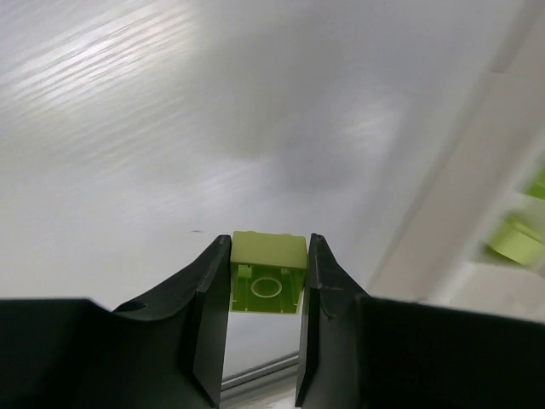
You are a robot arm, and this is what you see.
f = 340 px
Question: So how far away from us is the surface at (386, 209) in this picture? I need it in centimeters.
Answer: roughly 23.9 cm

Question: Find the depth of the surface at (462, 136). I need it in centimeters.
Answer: roughly 21.5 cm

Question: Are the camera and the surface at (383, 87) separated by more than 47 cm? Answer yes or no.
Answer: no

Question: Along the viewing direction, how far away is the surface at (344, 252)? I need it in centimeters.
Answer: roughly 25.4 cm

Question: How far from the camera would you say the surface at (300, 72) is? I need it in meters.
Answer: roughly 0.182 m

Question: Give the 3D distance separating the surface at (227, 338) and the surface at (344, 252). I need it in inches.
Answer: roughly 4.9 in

